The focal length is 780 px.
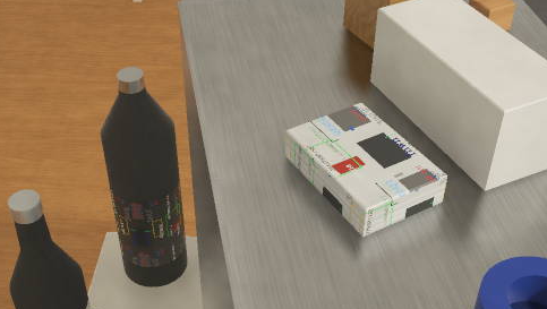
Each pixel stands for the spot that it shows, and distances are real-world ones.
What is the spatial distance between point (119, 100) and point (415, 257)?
21.03 inches

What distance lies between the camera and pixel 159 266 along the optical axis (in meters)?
1.004

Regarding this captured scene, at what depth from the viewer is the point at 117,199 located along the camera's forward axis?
0.942m

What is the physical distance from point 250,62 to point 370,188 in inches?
6.74

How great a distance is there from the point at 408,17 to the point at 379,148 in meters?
0.095

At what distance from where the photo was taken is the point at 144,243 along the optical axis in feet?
3.197

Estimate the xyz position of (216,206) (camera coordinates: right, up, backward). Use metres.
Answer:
(-0.032, -0.030, -0.442)

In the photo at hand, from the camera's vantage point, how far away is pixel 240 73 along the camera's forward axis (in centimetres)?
54.6

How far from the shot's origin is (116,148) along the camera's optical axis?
0.882 metres

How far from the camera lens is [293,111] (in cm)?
51.2

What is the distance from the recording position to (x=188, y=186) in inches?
97.85

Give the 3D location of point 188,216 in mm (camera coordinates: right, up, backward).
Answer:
(-261, -191, -2378)

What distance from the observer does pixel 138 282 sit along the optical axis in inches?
40.46

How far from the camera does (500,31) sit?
47.9cm

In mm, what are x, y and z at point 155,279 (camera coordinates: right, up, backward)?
(-155, -165, -1018)
